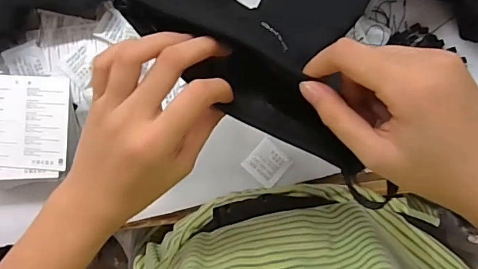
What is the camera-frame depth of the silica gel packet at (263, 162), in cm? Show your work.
Edge pixels: (252, 149), (282, 177)
Physical size parallel to the image plane ≈ 4.2 cm
Size in the image = √((282 − 252)² + (177 − 149)²) = 41 px
Focal length ≈ 440 px
Depth = focal length × physical size / size in the image = 440 × 4.2 / 41 = 45.1 cm
